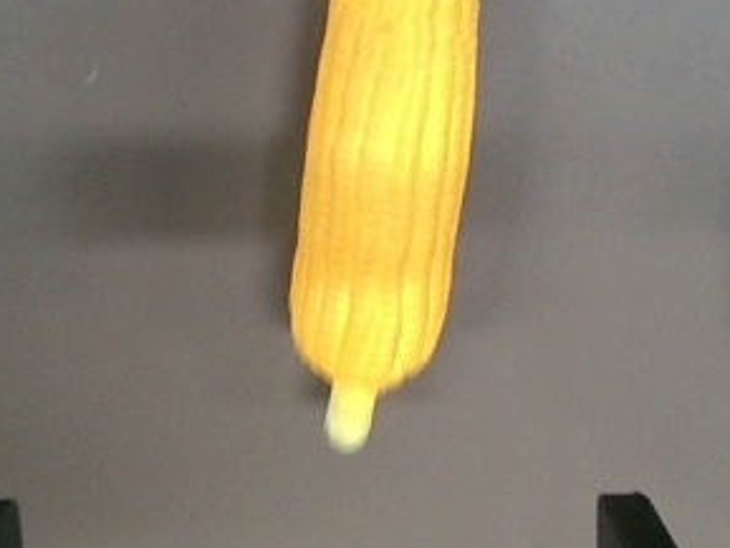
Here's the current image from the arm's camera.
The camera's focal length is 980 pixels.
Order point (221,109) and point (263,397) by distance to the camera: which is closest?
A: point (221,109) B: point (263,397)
A

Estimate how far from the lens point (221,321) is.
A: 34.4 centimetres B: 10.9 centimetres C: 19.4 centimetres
A

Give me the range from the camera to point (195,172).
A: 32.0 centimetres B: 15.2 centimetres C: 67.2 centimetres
A

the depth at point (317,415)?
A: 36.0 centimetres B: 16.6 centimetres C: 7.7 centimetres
A

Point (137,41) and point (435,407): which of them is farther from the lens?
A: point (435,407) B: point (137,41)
A

